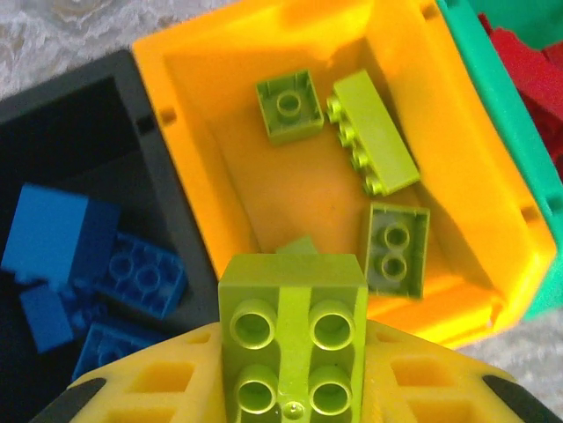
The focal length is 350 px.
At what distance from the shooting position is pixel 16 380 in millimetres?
157

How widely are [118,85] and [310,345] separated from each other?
12.5 centimetres

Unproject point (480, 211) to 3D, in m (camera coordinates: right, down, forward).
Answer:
(0.084, 0.000, 0.147)

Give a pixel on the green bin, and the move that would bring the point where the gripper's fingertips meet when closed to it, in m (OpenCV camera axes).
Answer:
(493,97), offset (0.079, -0.079, 0.039)

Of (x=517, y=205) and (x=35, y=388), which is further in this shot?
(x=35, y=388)

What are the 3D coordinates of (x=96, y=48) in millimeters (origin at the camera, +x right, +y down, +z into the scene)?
(-122, -105, 220)

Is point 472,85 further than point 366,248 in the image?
No

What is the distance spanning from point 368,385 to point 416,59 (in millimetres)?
133

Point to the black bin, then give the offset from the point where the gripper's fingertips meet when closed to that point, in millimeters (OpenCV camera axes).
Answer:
[71, 92], offset (-89, -84, 47)

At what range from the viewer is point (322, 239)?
0.203 meters

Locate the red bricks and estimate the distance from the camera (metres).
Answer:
(527, 63), 0.152 metres

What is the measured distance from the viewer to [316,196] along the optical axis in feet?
0.673

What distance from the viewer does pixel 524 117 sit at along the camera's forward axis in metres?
0.131

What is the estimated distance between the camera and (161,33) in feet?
0.455

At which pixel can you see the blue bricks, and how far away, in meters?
(141,278), 0.184 meters

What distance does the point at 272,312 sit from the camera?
0.232ft

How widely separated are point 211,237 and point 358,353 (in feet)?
0.246

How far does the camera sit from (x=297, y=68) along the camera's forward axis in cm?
18.7

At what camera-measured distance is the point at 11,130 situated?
0.478 ft

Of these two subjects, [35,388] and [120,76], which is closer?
[120,76]

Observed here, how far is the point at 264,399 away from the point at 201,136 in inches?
4.68

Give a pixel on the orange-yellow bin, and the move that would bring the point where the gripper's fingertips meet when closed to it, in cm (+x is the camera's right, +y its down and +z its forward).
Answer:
[189,167], offset (-3.8, -5.2, 4.0)
